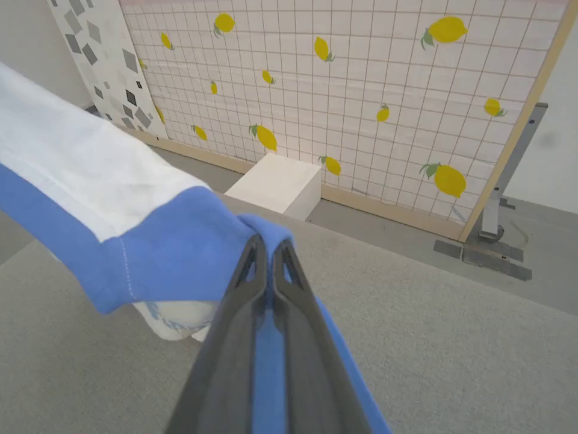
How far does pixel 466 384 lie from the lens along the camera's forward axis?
332mm

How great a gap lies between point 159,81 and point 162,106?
123 mm

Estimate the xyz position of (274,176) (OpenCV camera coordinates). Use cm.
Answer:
(-4.9, -13.5, 101.0)

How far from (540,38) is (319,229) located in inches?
21.72

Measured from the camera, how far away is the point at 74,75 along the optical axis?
1702 millimetres

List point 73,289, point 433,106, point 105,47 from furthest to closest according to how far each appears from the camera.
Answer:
point 105,47 > point 433,106 > point 73,289

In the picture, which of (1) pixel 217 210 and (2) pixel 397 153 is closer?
(1) pixel 217 210

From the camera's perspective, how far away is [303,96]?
2.938 ft

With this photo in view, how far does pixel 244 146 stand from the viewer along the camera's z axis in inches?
45.62

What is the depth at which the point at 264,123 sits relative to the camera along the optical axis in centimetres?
103.6

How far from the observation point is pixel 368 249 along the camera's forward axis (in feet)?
1.604

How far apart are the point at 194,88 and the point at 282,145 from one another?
0.403m

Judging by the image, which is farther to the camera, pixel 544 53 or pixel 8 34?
pixel 8 34

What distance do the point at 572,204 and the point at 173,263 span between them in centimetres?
116.2

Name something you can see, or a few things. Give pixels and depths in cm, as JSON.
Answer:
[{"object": "white block", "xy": [276, 184], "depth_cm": 97.9}]

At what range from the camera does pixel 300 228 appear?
1.729 feet

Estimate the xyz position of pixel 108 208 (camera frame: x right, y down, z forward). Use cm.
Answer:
(-9.3, -0.4, 14.4)

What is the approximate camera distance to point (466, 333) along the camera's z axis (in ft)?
1.240
